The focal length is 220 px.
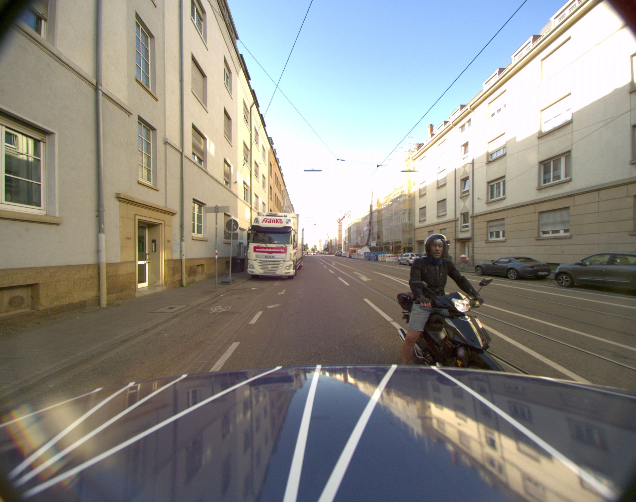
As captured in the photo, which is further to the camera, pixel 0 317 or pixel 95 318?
pixel 95 318

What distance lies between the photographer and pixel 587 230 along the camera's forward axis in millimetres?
11841

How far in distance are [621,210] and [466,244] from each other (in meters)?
11.2

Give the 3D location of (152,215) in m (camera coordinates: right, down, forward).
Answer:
(-5.58, -1.29, 7.47)

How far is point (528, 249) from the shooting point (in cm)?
1503

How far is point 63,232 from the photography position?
15.7 feet

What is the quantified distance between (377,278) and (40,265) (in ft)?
41.7

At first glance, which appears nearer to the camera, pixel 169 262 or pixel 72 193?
pixel 72 193

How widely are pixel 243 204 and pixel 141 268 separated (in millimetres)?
11189

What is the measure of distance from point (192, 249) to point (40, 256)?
572cm

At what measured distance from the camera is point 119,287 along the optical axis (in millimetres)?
6146

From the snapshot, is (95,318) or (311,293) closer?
(95,318)

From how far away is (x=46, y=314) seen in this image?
4438mm

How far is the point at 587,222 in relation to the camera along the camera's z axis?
1185 centimetres

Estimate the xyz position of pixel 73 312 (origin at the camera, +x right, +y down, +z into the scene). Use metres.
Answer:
(-5.46, 1.30, 4.96)

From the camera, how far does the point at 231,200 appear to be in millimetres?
15155

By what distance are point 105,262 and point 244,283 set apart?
19.4 ft

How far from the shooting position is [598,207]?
11388 millimetres

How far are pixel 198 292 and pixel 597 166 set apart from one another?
65.8 ft

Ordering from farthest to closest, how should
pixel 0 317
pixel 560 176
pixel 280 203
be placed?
pixel 280 203, pixel 560 176, pixel 0 317

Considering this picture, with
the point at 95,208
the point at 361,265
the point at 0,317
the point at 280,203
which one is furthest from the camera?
the point at 280,203

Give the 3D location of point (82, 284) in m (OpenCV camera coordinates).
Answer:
(-5.44, 0.72, 5.14)

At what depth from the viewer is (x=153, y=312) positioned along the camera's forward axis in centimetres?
580
